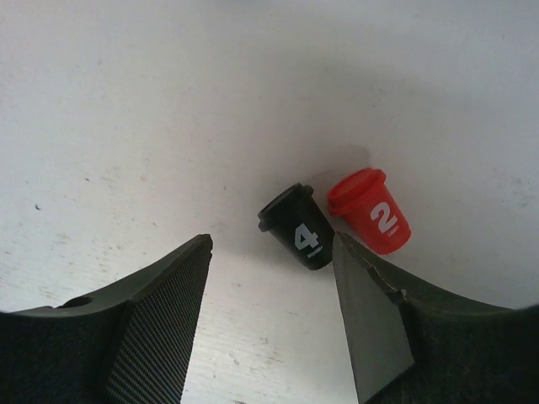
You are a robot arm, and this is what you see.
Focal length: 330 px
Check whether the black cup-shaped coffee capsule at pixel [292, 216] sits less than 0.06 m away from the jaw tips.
yes
